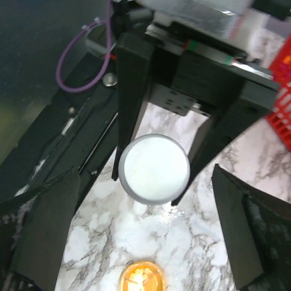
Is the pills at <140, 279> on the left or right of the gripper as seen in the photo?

left

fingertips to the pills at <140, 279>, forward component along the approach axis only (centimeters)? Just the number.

0.6

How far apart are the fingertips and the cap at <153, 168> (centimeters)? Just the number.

0.8

